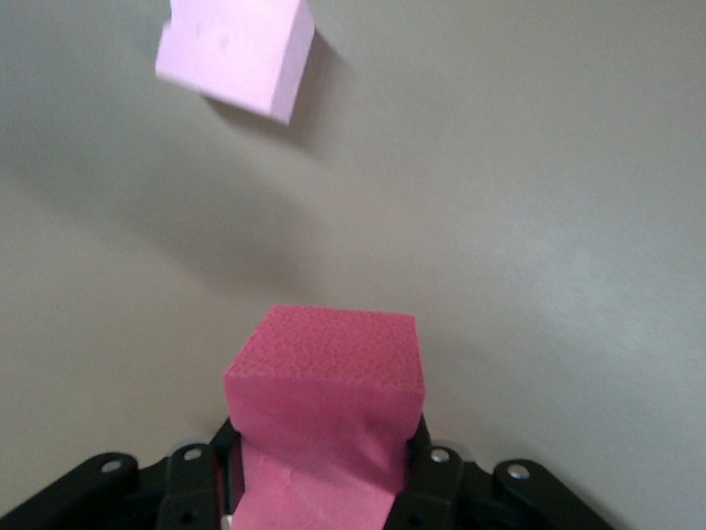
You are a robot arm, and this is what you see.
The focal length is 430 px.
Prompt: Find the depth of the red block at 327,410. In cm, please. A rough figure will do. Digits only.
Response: 12

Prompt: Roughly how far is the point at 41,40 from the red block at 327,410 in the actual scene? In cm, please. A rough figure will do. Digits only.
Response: 31

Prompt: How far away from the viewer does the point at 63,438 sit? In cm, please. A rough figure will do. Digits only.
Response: 34

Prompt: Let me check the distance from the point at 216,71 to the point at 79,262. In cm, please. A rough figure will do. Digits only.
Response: 18

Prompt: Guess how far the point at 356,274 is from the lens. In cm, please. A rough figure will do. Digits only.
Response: 30

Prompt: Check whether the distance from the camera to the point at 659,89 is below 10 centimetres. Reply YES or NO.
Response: NO

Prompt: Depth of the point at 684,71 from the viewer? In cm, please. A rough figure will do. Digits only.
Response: 26

